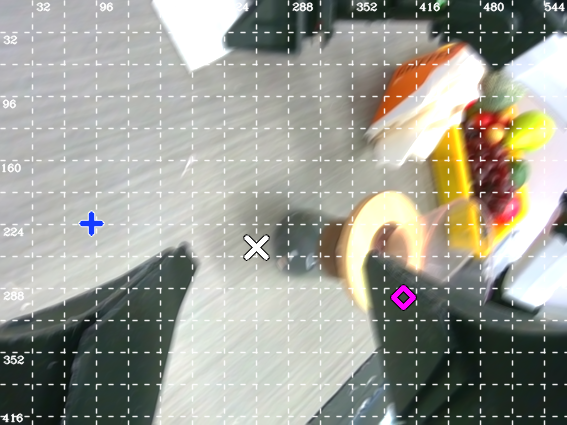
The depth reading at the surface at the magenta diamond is 10 centimeters.
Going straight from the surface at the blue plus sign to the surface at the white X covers 18 centimeters.
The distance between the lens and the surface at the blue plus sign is 32 centimeters.
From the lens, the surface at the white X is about 42 centimeters away.
